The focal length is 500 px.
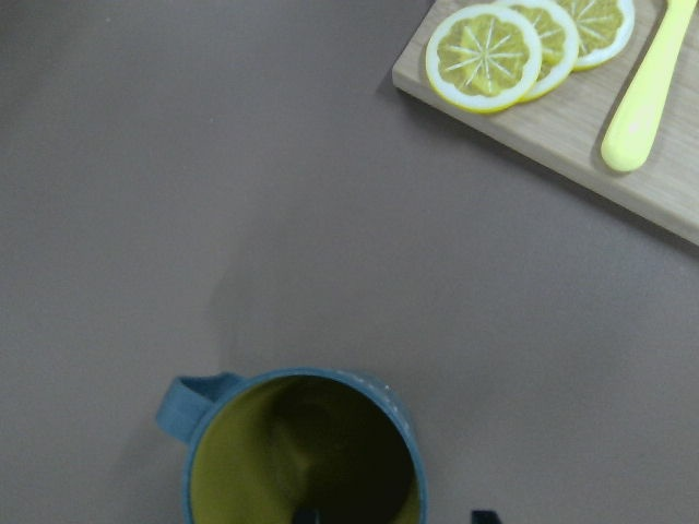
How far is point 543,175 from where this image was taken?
27.2cm

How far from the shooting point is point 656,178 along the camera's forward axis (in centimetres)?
24.8

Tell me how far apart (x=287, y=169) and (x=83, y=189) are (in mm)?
125

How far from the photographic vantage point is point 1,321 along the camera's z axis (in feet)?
0.96

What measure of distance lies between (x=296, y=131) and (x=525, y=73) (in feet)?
0.42

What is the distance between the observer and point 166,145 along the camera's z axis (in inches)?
11.86

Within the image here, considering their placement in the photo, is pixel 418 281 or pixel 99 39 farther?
pixel 99 39

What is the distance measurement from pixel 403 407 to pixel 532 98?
0.17m

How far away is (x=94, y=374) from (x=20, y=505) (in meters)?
0.08

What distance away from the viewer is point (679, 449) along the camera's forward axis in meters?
0.24

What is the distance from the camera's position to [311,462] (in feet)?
0.83

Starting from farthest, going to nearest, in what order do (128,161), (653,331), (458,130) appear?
(128,161) → (458,130) → (653,331)

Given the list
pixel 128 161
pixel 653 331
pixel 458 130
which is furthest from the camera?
pixel 128 161

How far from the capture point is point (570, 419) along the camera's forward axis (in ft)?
0.82

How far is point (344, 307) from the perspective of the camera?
27.2 cm

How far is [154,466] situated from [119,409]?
0.120ft

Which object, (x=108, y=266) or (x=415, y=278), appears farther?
(x=108, y=266)

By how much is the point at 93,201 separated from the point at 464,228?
8.55 inches

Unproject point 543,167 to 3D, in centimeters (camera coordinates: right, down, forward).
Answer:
(10.4, -5.0, 27.3)

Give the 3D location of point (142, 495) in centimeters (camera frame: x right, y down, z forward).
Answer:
(-11.0, 12.4, 26.7)

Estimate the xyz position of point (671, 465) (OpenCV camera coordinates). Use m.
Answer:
(0.154, 0.099, 0.241)

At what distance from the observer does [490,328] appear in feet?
0.86

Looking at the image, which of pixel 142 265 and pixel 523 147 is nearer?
pixel 523 147
